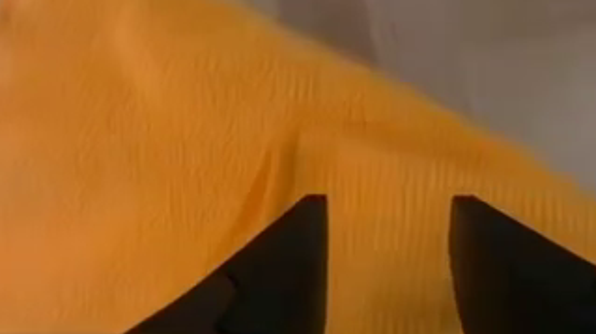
Input: how far between the surface at (339, 200) and the surface at (133, 234)
Output: roughly 2.0 inches
Input: how far between the surface at (456, 209) and the surface at (314, 97)
Output: roughly 2.2 inches
Input: how far between the surface at (210, 124) and the surface at (443, 320)
Output: roughly 2.8 inches
Input: Between the surface at (210, 124) and the surface at (456, 209), which is further from where the shot was taken?
Output: the surface at (210, 124)
